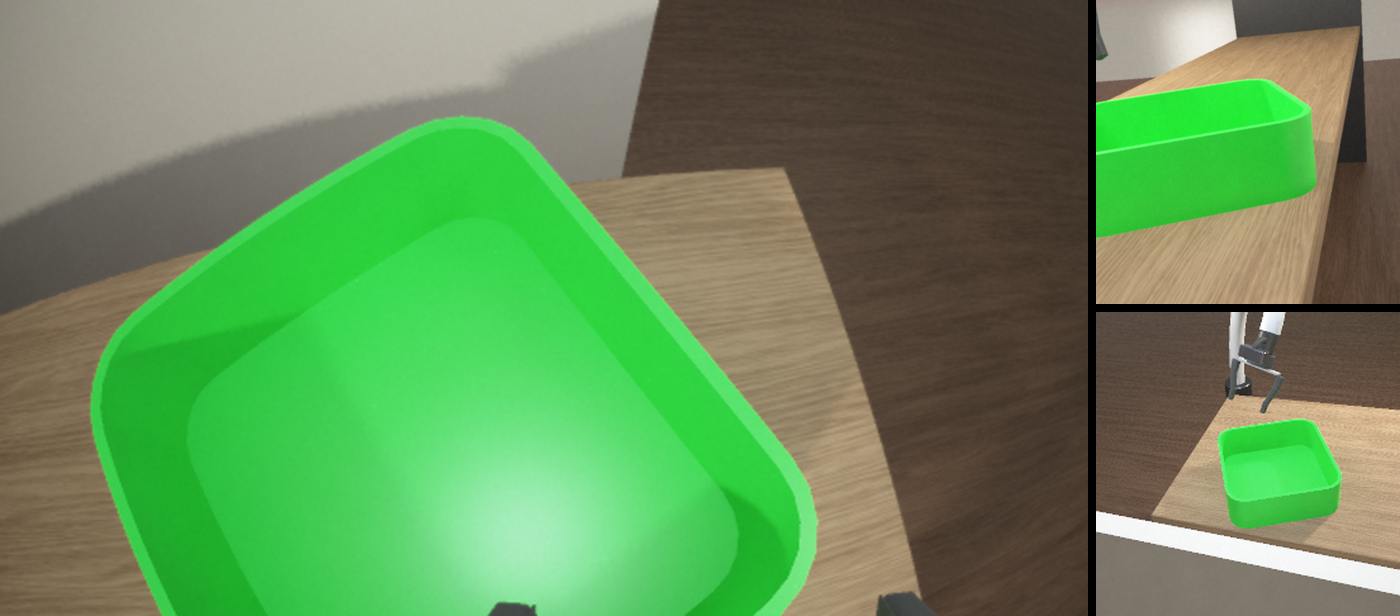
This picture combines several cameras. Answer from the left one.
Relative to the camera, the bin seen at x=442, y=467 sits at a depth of 27.9 cm.
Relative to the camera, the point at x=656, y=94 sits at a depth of 124.5 cm.
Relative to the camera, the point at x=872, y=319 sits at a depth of 100.8 cm.
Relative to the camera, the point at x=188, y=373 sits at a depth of 27.9 cm.
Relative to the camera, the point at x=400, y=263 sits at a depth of 32.7 cm.
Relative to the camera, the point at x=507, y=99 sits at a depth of 72.5 cm.
